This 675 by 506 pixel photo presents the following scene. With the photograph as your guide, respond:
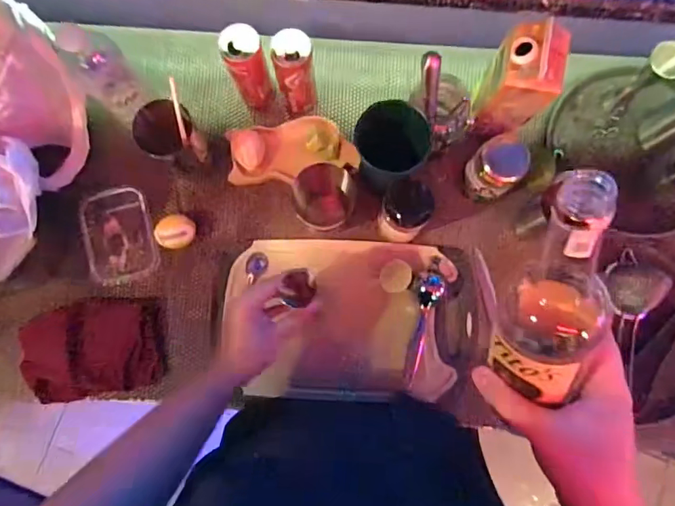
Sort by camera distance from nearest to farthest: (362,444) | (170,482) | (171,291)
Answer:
(170,482)
(362,444)
(171,291)

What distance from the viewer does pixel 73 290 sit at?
0.79 m

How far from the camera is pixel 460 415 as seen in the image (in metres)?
0.68

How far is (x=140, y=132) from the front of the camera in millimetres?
632

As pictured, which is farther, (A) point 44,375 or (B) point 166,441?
(A) point 44,375

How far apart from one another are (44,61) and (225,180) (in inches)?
11.29

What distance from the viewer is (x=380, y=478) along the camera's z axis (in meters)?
0.63

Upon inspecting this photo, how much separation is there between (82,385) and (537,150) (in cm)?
78.5

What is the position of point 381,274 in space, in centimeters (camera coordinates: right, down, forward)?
(6.5, 3.2, 70.3)

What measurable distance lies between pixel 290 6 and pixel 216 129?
1.012ft

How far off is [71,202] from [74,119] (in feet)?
0.43

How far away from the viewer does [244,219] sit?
77.4 cm

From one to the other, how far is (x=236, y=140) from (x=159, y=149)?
124mm

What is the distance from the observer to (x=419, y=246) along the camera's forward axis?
737 mm

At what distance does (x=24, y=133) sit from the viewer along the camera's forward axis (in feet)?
2.22

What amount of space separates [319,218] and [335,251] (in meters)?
0.06

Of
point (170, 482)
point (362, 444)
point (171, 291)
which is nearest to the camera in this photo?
point (170, 482)

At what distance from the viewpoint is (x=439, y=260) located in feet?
2.39

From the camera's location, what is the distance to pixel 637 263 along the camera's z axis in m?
0.71

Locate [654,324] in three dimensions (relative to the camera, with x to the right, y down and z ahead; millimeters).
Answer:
(466, 106, 697)

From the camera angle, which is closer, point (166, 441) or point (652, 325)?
point (166, 441)

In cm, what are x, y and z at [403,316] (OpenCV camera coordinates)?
(9.6, 9.3, 69.7)

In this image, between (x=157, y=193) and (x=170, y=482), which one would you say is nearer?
(x=170, y=482)
